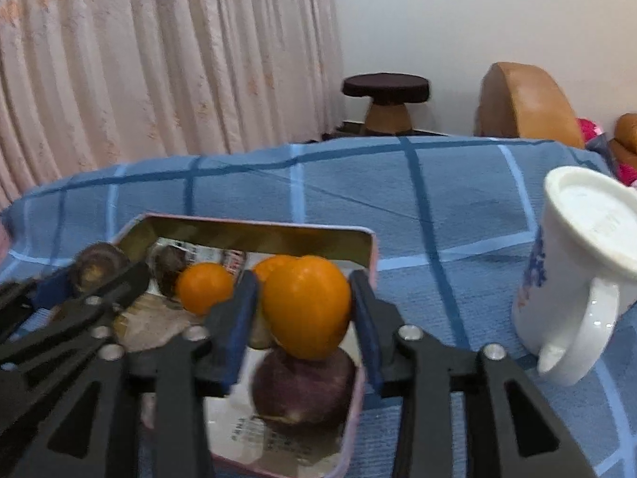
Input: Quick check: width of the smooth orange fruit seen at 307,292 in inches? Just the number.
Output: 1.3
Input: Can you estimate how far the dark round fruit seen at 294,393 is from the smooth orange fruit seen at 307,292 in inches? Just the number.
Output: 1.7
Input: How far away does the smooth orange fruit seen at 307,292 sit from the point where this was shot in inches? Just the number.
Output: 3.8
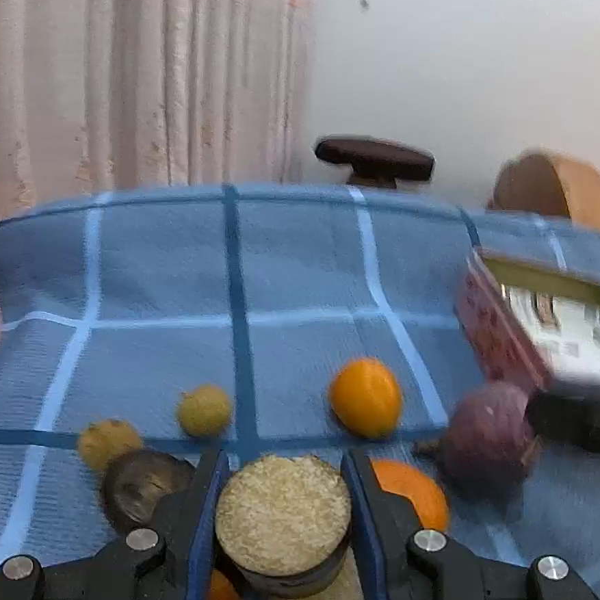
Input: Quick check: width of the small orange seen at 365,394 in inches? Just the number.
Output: 1.5
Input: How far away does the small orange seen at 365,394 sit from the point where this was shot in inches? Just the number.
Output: 7.8
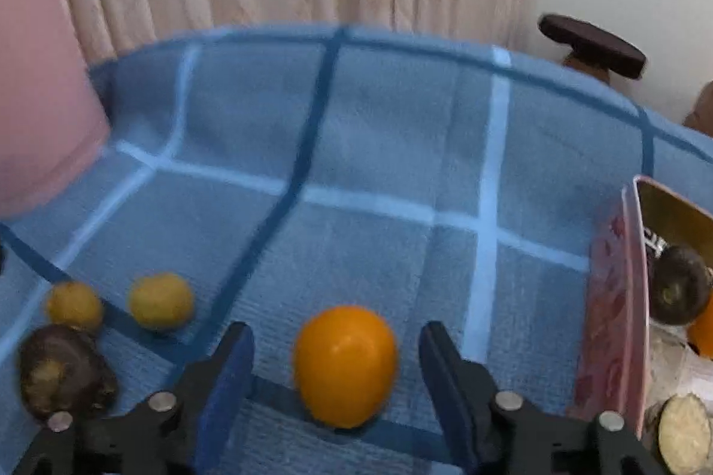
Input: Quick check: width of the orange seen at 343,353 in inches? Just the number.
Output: 1.3
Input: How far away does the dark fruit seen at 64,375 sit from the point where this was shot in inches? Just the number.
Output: 4.0
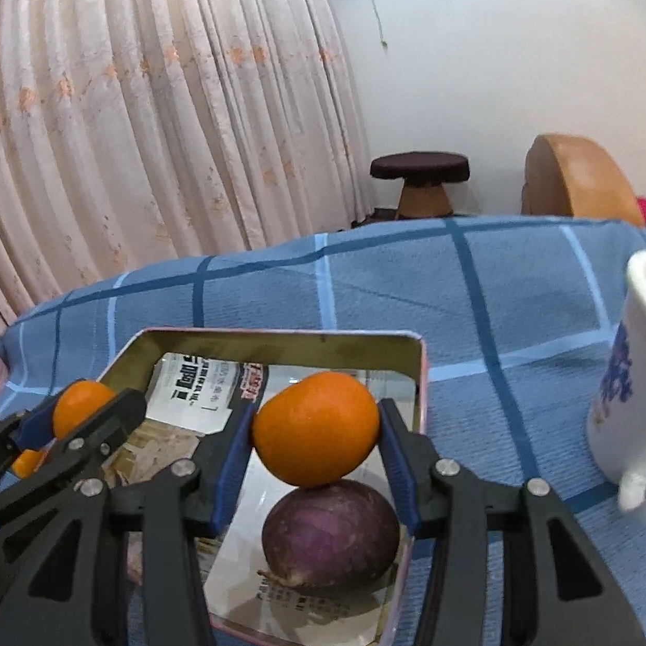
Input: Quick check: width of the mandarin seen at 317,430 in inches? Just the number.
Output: 1.7
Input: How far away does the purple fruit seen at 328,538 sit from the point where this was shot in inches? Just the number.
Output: 3.1
